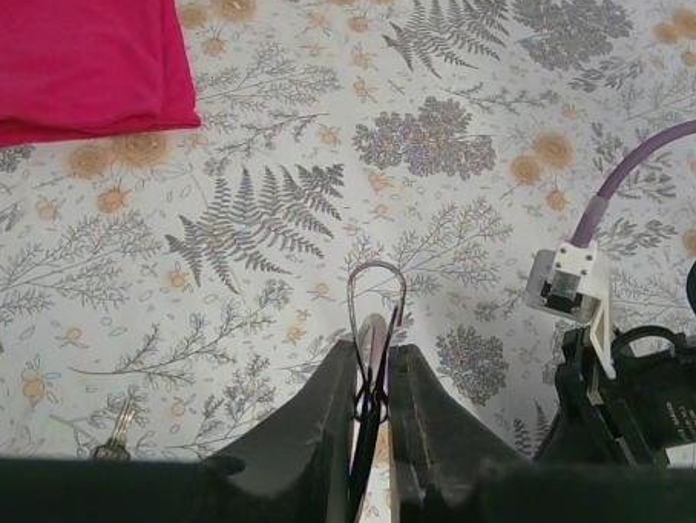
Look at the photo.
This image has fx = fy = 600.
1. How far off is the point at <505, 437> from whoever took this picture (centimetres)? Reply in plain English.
Depth: 43.6 centimetres.
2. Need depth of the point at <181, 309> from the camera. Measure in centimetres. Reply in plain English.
I'd estimate 43.8 centimetres.
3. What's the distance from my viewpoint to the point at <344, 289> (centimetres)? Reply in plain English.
Somewhere near 46.5 centimetres.
